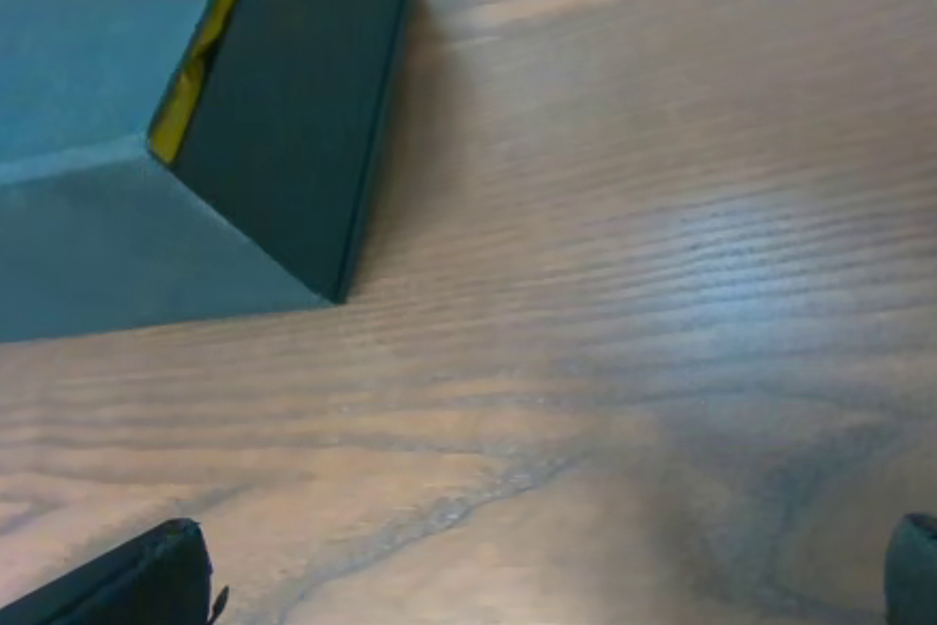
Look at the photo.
my fingertips and the textured lid seen at (22,46), less than 0.5 m apart? Return a boolean. Answer: True
